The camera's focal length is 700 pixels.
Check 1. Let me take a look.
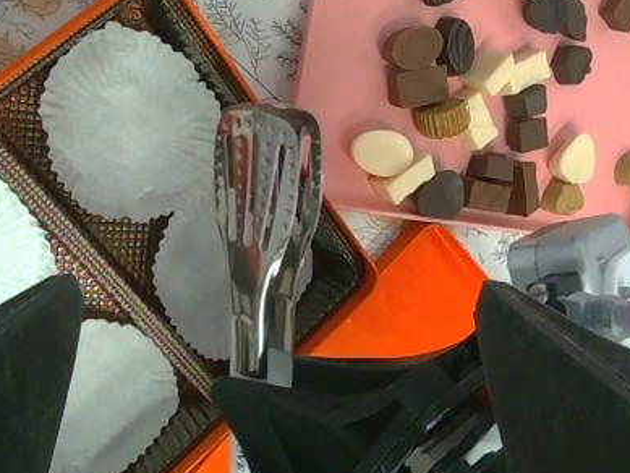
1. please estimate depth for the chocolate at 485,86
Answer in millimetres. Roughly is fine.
425
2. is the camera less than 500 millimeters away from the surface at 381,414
yes
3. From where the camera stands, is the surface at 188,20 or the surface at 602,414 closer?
surface at 602,414
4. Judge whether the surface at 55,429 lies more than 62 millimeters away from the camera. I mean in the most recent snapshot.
yes
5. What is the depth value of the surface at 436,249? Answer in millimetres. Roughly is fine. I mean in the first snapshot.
463
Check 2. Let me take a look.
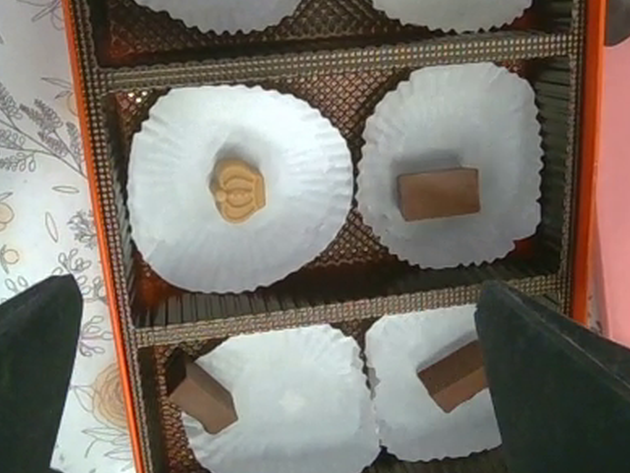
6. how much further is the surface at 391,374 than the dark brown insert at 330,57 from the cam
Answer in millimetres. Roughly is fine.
93
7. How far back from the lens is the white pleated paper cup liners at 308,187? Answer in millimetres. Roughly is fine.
310
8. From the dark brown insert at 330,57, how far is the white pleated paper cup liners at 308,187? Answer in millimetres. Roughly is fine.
66
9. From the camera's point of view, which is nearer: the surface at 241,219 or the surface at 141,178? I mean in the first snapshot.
surface at 241,219
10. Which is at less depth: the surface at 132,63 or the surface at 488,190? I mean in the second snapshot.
surface at 132,63
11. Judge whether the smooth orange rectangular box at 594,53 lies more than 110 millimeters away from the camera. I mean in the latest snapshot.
yes
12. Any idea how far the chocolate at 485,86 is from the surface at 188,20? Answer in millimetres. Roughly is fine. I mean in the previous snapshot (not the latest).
196
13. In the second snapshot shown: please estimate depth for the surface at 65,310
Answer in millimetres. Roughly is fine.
137
